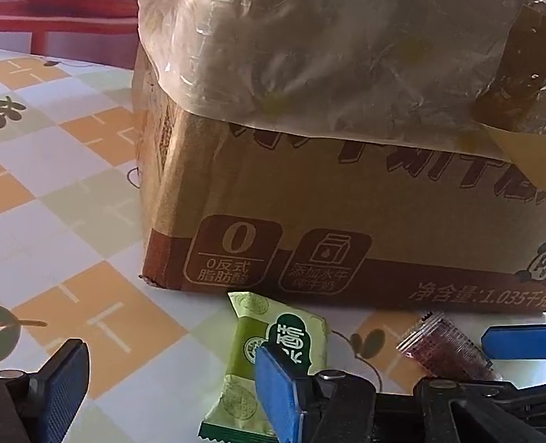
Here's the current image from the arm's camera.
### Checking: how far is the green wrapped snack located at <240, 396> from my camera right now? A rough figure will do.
0.19 m or so.

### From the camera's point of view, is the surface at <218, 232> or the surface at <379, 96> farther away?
The more distant is the surface at <218, 232>.

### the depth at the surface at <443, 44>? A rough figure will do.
It's 0.17 m away.

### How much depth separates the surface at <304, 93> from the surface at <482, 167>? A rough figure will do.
The surface at <482, 167> sits 0.04 m further back.

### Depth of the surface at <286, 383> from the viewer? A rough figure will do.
I'd say 0.11 m.

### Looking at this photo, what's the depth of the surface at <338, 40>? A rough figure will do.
0.16 m, roughly.

